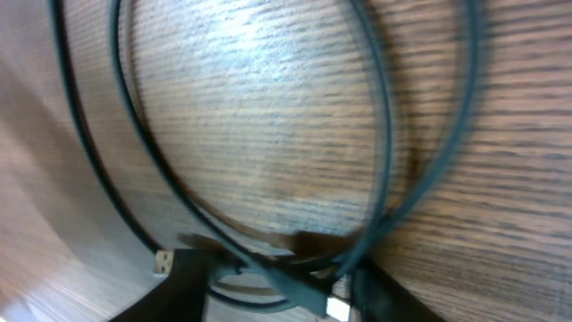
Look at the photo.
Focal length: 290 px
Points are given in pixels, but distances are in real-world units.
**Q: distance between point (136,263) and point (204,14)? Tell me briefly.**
The distance of point (136,263) from point (204,14) is about 0.162 m.

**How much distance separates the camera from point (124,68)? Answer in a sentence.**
The estimated depth of point (124,68) from the camera is 0.120 m.

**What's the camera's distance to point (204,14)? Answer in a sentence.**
Relative to the camera, point (204,14) sits at a depth of 0.092 m.

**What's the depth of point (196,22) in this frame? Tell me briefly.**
In camera coordinates, point (196,22) has a depth of 0.094 m.

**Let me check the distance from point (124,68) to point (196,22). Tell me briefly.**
Between point (124,68) and point (196,22), the distance is 0.046 m.

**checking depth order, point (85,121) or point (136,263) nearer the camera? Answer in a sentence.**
Weighing point (85,121) against point (136,263) for camera distance, the nearer is point (85,121).

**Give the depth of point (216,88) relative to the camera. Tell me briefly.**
Along the camera's viewing axis, point (216,88) is 0.100 m out.

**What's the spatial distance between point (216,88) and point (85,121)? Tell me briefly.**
The estimated distance from point (85,121) to point (216,88) is 0.095 m.

